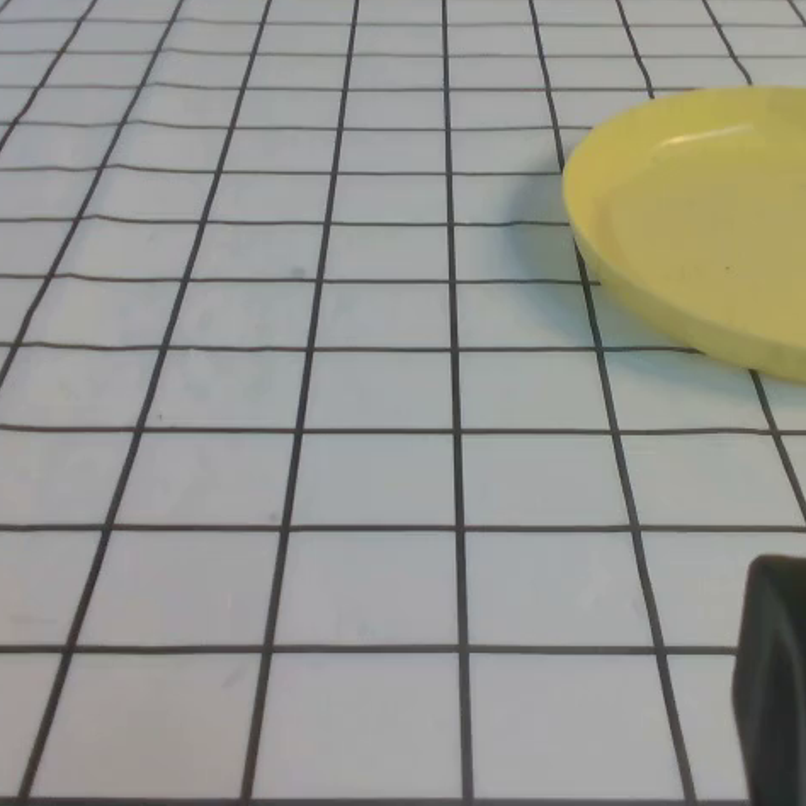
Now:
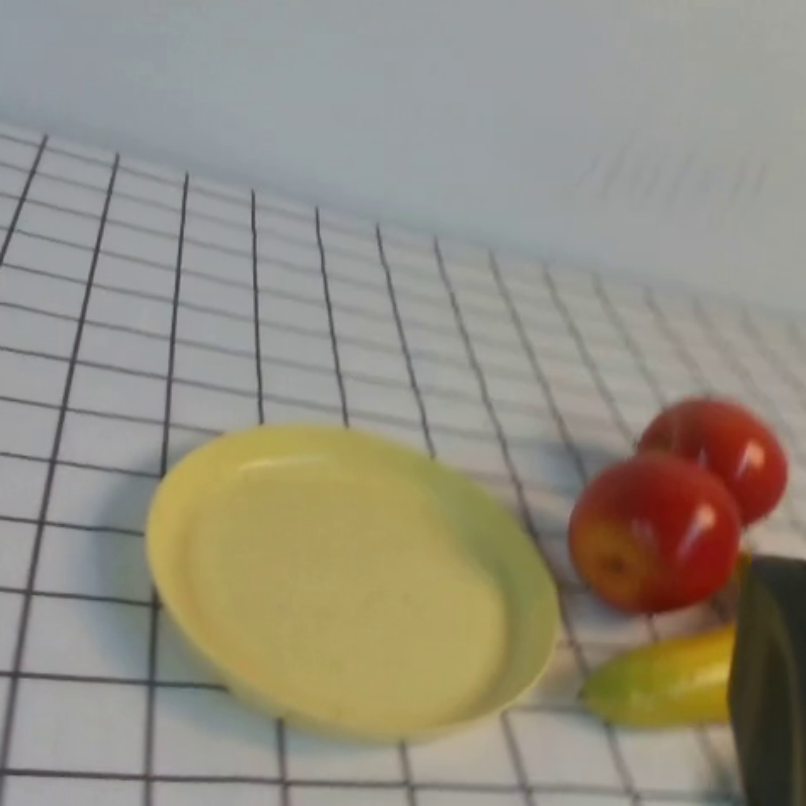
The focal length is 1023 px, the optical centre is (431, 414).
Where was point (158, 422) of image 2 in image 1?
[547, 127]
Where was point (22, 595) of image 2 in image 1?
[447, 285]
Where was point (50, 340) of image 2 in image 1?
[419, 76]
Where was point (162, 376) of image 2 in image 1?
[540, 88]
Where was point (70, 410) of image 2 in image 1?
[455, 130]
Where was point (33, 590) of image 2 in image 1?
[456, 280]
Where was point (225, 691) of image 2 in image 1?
[683, 350]
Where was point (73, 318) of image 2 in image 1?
[437, 55]
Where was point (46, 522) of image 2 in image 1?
[456, 224]
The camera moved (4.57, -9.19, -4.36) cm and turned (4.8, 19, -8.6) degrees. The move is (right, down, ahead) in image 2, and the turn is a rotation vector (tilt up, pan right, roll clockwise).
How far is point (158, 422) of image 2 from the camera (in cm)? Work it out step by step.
Same point in image 1: (547, 127)
Lens distortion: small
Without the rotation = (547, 127) rotated by (-4.8, -19, 8.6) degrees = (241, 210)
Parallax in y = 210 − 422 = -212 px
Pixels from centre = 210 − 414 = -204 px
Depth = (focal length × move down − pixels from centre × move ahead) / parallax = (1023 × (-9.19) − (-204) × (-4.36)) / (-212) = (-9401.37 − 889.44) / (-212) = -10290.81 / (-212) = 48.5 cm
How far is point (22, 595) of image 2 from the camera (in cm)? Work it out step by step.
Same point in image 1: (447, 285)
Lens distortion: small
Without the rotation = (447, 285) rotated by (-4.8, -19, 8.6) degrees = (113, 345)
Parallax in y = 345 − 595 = -250 px
Pixels from centre = 345 − 414 = -69 px
Depth = (focal length × move down − pixels from centre × move ahead) / parallax = (1023 × (-9.19) − (-69) × (-4.36)) / (-250) = (-9401.37 − 300.84) / (-250) = -9702.21 / (-250) = 38.8 cm
